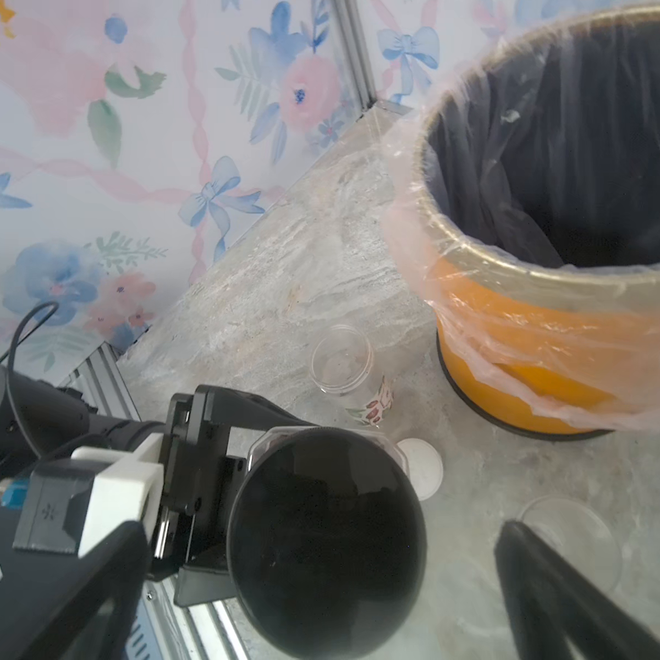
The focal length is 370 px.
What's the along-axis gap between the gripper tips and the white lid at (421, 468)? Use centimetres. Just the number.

25.4

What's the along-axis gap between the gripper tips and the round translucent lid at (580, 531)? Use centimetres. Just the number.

17.8

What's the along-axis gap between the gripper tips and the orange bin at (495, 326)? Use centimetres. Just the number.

15.4

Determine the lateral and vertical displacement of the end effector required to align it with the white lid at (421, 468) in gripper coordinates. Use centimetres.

10.7 right / 23.6 down

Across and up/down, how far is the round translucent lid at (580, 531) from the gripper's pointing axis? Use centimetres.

24.5 right / 23.5 down

